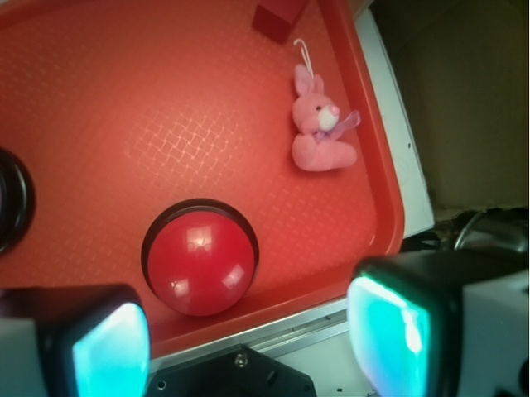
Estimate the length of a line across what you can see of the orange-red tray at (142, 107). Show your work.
True size: about 29.1 cm
Edge pixels: (33, 178), (395, 178)
Size in the image = 395 - 33 = 362 px
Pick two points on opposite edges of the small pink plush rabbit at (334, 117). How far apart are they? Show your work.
True size: about 5.0 cm
Edge pixels: (293, 117), (359, 117)
Size in the image = 359 - 293 = 66 px
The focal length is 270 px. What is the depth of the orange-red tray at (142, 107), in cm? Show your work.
Depth = focal length * true size / size in the image = 270 * 29.1 / 362 = 21.7 cm
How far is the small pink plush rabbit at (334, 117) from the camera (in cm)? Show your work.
Depth = focal length * true size / size in the image = 270 * 5.0 / 66 = 20.5 cm
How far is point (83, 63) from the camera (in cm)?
20.4
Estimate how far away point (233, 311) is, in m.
0.21
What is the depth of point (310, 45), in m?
0.24
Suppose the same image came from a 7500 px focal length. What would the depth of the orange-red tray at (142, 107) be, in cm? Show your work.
Depth = focal length * true size / size in the image = 7500 * 29.1 / 362 = 602.9 cm
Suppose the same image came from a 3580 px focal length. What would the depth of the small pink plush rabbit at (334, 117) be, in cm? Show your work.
Depth = focal length * true size / size in the image = 3580 * 5.0 / 66 = 271.2 cm
